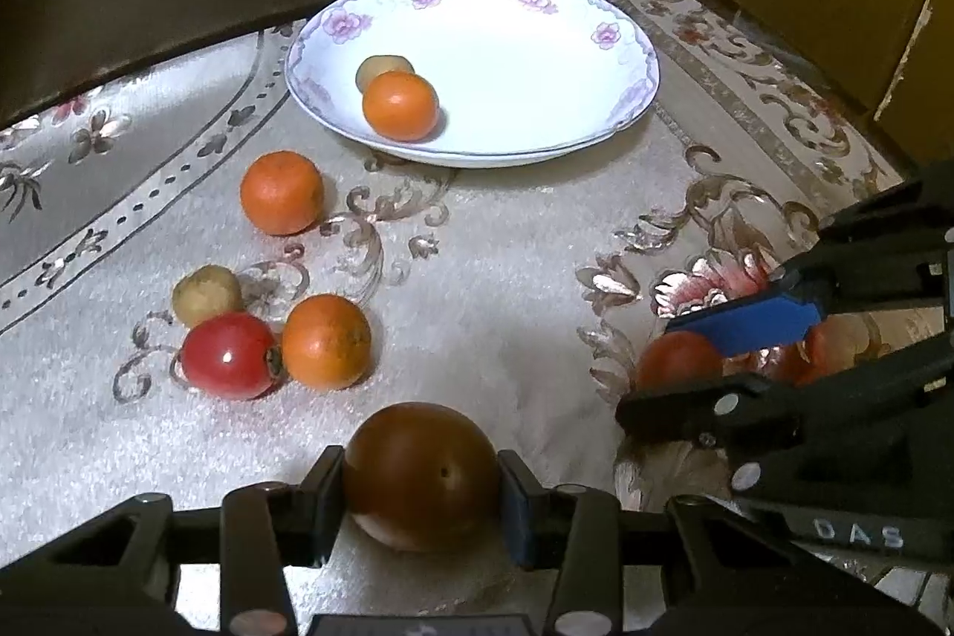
the cloth located at (490, 293) z-depth:
20 centimetres
the plate located at (564, 114) distance from viewpoint:
24 centimetres
the dark brown fruit located at (420, 475) - width:
4 centimetres
measured depth of the dark brown fruit located at (420, 475):
12 centimetres
